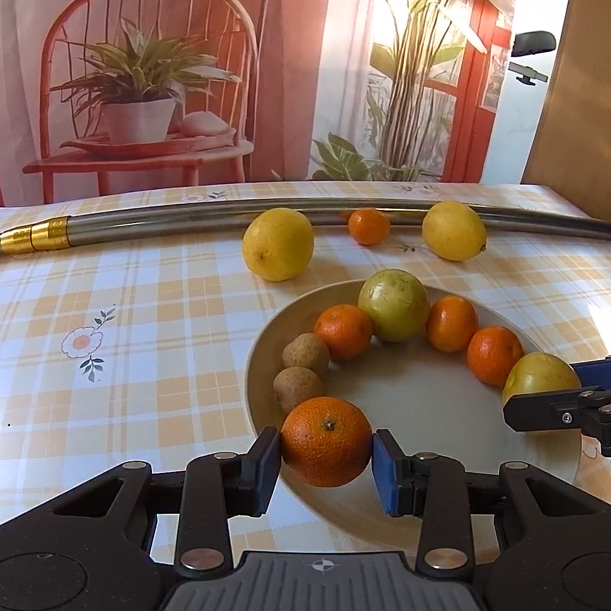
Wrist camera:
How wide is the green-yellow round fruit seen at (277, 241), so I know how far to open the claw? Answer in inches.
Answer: Around 2.1 inches.
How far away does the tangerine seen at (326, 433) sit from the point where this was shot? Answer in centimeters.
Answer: Around 14.5 centimeters.
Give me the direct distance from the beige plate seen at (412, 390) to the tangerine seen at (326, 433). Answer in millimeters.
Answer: Around 116 millimeters.
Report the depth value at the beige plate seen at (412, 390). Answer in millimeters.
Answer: Around 248 millimeters.
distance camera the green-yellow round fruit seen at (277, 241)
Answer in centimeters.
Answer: Around 29.1 centimeters.
